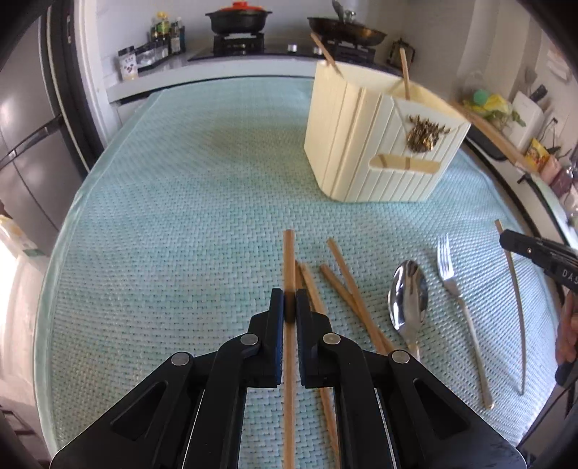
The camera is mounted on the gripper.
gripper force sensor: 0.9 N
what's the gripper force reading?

0.9 N

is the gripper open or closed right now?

it looks closed around a thin wooden stick.

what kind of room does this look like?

it looks like a kitchen, with pots on a stove in the background.

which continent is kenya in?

kenya is in africa.

Between the fork @ (455, 284) and the spoon @ (408, 292), which is at greater depth?

the fork

Give me the depth of the point at (200, 137).

about 29.0 centimeters

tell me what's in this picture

a black robot gripper is over a blue cloth-covered table with wooden sticks, a fork, spoon-like silverware and a cream ribbed holder, with cookware on a counter behind.

Check the photo: how much farther is the cream ribbed utensil holder @ (368, 144) than the wooden chopstick @ (289, 252)?

about 2.6 centimeters

